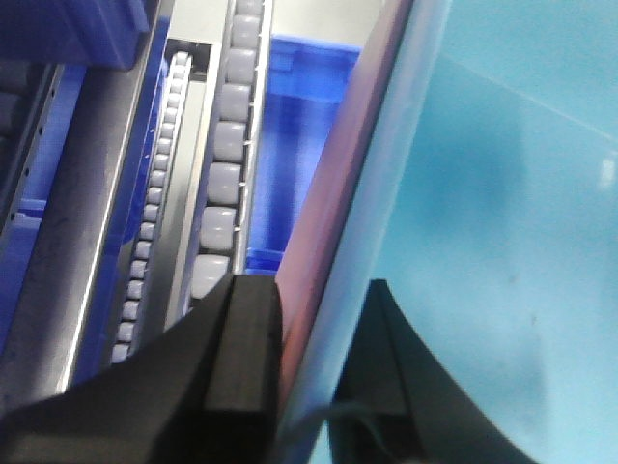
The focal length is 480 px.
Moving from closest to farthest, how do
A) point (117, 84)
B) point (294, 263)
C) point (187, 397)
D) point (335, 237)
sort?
point (187, 397) < point (335, 237) < point (294, 263) < point (117, 84)

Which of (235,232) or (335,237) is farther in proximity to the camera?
(235,232)

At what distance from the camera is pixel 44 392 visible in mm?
245

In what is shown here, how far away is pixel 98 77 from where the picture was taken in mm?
327

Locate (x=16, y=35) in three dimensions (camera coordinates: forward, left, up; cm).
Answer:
(29.4, 17.2, 10.8)

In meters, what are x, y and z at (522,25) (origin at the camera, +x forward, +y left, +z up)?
(0.178, -0.083, 0.069)

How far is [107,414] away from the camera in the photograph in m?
0.060

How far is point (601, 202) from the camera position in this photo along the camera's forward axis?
199 millimetres

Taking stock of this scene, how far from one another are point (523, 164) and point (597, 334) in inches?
2.81

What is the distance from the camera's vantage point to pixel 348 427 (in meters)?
0.080

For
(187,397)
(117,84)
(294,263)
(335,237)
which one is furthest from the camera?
(117,84)

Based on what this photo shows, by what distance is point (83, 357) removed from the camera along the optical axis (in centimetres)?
26.6

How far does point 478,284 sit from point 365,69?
0.095m

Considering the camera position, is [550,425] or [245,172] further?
[245,172]

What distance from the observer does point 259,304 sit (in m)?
0.100

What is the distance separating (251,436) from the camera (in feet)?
0.240

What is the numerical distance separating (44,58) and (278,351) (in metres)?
0.307

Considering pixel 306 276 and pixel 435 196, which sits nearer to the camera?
pixel 306 276

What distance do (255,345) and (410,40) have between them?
0.068 m

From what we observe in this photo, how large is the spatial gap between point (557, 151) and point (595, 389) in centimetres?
9.4

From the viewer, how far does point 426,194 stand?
7.55 inches

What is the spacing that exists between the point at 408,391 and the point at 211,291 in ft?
0.157

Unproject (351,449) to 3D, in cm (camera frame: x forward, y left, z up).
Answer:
(8.0, -0.9, -4.0)
